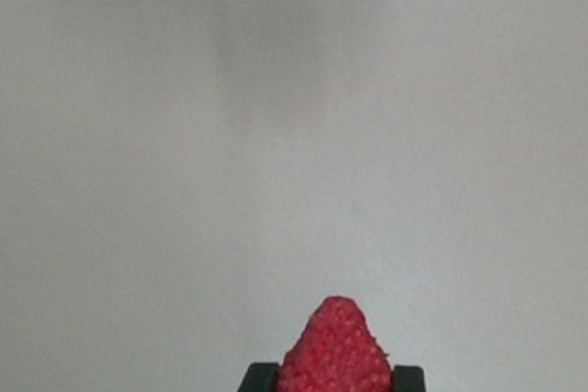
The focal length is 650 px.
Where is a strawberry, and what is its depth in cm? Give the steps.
Position in the image: (335, 381)
Opposite edges: (278, 379), (392, 379)
Apparent size = 392 - 278 = 114 px
Actual size ≈ 2.6 cm
Distance = focal length * actual size / apparent size = 650 * 2.6 / 114 = 14.8 cm
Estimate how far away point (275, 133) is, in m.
0.30
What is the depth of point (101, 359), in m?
0.31
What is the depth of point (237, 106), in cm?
29.7
